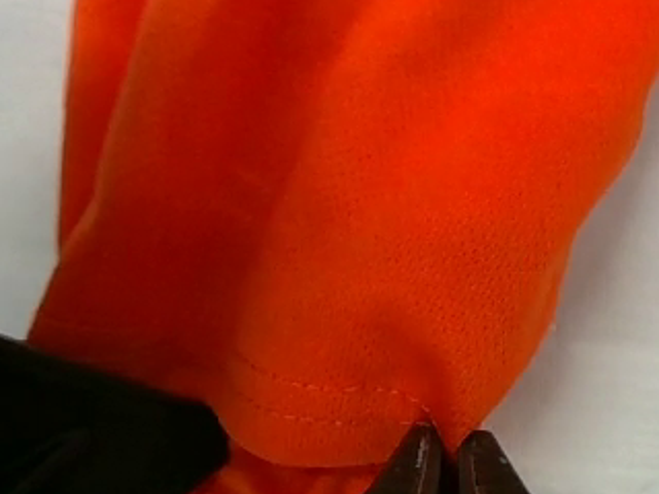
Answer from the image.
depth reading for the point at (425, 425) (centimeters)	14.0
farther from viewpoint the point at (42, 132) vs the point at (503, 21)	point at (42, 132)
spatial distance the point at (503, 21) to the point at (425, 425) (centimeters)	7.3
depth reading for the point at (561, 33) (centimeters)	14.5
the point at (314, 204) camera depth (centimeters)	15.1
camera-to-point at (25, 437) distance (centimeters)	13.1
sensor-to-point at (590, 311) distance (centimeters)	16.3
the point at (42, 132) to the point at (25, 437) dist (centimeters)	9.0
